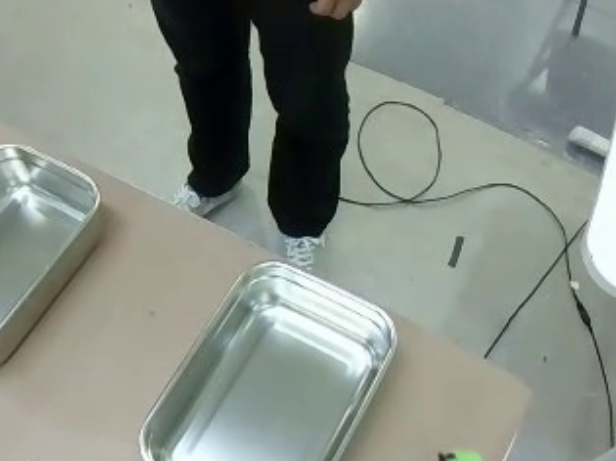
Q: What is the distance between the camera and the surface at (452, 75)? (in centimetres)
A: Approximately 203.4 centimetres.
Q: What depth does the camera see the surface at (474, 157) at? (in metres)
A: I'd estimate 1.859 metres.
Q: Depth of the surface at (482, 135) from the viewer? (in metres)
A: The surface at (482, 135) sits about 1.903 metres away.
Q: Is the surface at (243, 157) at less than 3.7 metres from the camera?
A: Yes
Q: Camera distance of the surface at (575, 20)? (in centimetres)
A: The surface at (575, 20) sits about 217.0 centimetres away.
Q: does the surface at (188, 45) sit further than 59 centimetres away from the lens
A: Yes
